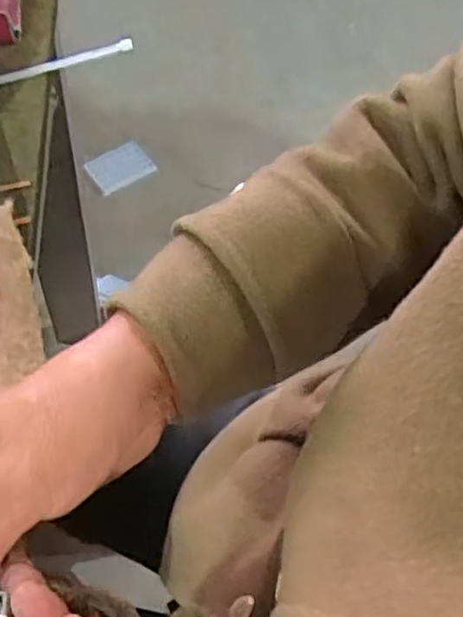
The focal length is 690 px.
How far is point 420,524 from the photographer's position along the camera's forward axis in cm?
21.6

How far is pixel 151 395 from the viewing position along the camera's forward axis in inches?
10.59

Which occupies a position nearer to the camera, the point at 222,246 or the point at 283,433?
the point at 222,246

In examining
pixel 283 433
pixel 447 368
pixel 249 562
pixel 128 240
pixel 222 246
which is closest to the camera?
pixel 447 368

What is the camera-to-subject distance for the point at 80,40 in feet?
4.459

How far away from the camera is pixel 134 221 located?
1320mm

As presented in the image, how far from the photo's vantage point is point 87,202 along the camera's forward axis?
4.266ft

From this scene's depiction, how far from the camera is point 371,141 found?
12.47 inches

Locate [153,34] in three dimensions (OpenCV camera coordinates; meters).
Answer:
(-0.165, -0.567, 1.431)

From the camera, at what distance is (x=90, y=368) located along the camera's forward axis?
252 millimetres

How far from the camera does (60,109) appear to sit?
2.341 feet

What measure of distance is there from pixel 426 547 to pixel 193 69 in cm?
139.6

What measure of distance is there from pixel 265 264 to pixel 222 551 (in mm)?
185

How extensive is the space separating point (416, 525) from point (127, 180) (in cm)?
117.9

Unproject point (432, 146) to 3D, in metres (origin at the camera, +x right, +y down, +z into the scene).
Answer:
(0.088, -0.071, 0.310)

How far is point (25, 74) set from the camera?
1.617ft

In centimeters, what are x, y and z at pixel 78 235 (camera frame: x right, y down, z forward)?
(-19.9, -9.4, 88.1)

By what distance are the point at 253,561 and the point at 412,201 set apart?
0.664 ft

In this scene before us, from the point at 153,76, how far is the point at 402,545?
52.97 inches

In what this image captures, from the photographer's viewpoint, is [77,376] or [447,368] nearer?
[447,368]

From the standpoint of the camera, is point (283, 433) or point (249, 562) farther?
point (283, 433)

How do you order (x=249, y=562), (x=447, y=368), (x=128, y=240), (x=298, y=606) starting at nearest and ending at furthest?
(x=447, y=368)
(x=298, y=606)
(x=249, y=562)
(x=128, y=240)

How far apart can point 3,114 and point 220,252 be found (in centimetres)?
27.3
